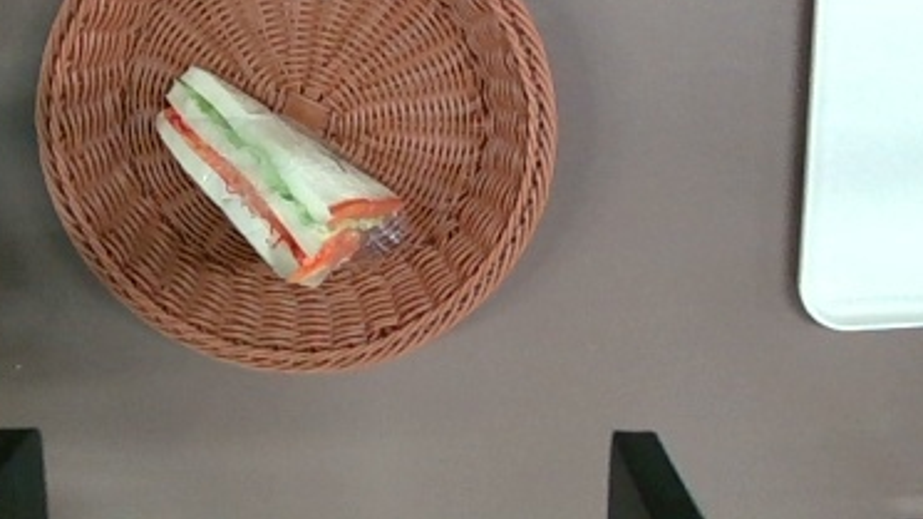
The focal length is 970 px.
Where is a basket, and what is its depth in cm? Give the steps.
Position in the image: (462, 13)
Edge pixels: (35, 120), (557, 120)
Size in pixels = 557 - 35 = 522 px
Actual size: about 29.2 cm
Distance = focal length * actual size / size in pixels = 970 * 29.2 / 522 = 54.3 cm
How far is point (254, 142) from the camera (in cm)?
52.0
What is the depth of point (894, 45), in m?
0.579
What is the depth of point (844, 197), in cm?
60.3
